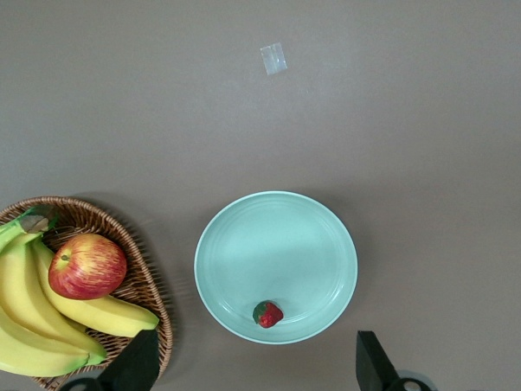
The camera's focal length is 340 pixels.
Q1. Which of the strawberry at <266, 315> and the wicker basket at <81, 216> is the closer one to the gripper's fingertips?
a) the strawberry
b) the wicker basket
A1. a

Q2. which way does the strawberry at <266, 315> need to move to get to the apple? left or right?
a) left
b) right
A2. a

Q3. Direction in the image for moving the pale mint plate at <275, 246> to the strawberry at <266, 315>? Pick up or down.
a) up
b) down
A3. b

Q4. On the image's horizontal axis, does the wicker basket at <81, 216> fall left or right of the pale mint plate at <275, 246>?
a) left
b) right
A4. a

